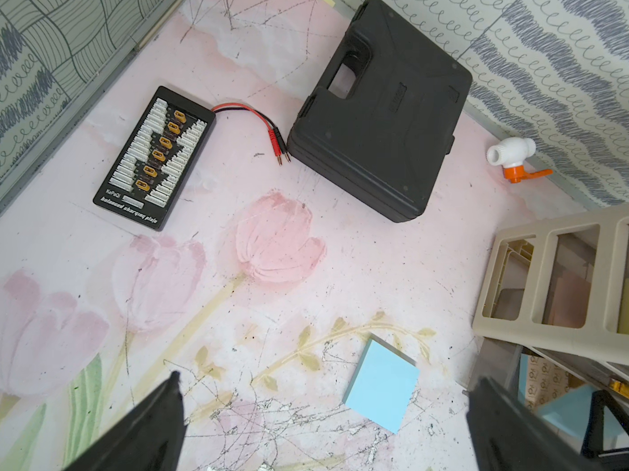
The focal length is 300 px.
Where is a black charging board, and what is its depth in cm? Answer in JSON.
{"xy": [155, 157], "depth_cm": 32.9}
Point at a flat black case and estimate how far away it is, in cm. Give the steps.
Location: (378, 108)
Endpoints: (340, 187), (435, 43)
Apparent size = sqrt((435 - 340)^2 + (187 - 43)^2) = 173 px
Physical size ≈ 23.4 cm
Distance from the camera = focal length * physical size / apparent size = 300 * 23.4 / 173 = 40.6 cm
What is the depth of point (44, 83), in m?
0.323
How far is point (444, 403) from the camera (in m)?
0.401
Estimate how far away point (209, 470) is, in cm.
30.9
